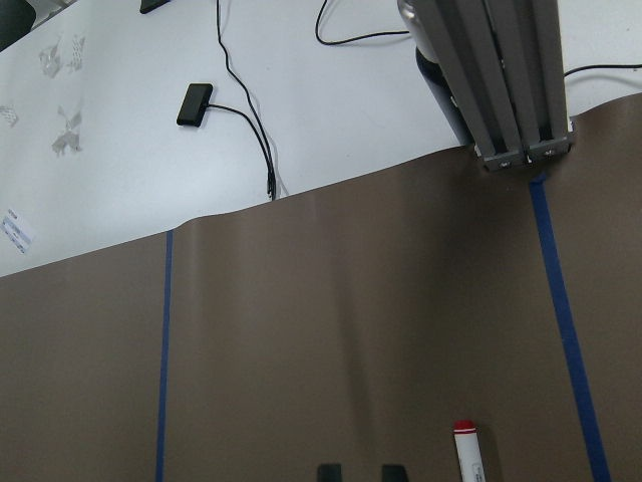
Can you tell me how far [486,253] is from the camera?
0.373m

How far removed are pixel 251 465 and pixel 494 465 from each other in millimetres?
216

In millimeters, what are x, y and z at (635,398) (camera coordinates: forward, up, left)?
(304, -105, -207)

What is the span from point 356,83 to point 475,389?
42.2 centimetres

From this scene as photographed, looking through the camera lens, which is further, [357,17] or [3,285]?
[3,285]

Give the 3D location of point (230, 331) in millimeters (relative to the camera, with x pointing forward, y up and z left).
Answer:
(478, -96, 94)

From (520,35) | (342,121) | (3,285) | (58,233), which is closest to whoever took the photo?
(520,35)

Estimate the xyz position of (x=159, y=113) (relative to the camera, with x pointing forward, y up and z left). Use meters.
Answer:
(0.803, 0.217, 0.280)

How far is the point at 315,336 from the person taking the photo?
0.430m

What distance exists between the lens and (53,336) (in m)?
0.616

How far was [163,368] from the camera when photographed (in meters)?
0.509

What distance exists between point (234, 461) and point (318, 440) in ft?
0.307

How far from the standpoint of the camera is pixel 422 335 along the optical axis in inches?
15.02

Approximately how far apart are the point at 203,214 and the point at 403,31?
1.233 feet

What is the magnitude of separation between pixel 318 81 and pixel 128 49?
1.565ft

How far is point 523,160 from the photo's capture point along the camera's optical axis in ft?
1.216

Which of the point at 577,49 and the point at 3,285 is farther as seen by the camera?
the point at 3,285

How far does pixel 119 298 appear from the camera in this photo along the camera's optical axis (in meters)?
0.572

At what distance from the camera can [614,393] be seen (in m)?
0.310

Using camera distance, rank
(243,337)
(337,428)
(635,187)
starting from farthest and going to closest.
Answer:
(243,337), (337,428), (635,187)

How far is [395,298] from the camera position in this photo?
15.79 inches

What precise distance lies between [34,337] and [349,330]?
1.570ft
